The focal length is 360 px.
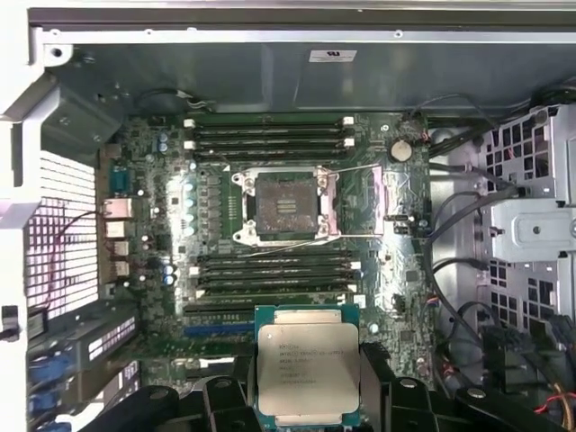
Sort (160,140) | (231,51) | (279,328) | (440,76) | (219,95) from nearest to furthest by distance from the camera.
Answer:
(279,328) < (231,51) < (440,76) < (219,95) < (160,140)

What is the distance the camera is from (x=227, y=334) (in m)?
0.33

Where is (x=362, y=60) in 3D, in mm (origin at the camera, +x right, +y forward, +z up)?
(52, 247, 111)

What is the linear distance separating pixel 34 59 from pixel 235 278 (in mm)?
225

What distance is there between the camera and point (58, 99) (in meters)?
0.20

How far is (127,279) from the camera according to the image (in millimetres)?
335

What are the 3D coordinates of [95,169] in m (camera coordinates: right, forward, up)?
(-0.165, 0.304, 0.044)

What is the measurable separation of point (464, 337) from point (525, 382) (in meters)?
0.08

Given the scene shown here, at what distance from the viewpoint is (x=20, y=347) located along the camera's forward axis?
0.19m

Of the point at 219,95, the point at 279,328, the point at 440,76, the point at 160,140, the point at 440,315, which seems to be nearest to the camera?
the point at 279,328

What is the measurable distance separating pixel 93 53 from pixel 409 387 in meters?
0.24

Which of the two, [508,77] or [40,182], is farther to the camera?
[508,77]

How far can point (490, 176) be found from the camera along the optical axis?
0.35 m

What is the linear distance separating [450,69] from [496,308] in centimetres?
23.7

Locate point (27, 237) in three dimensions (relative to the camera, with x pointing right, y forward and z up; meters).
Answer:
(-0.142, 0.191, -0.009)

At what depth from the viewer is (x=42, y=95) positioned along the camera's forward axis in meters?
0.20

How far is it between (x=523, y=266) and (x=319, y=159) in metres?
0.21

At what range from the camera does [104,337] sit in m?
0.27

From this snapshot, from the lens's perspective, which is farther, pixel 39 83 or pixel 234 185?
pixel 234 185

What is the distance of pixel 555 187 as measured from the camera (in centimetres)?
27.7

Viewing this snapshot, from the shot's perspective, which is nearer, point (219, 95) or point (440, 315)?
point (219, 95)

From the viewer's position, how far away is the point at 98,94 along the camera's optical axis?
0.25 m

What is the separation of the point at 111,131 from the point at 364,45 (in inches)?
8.11
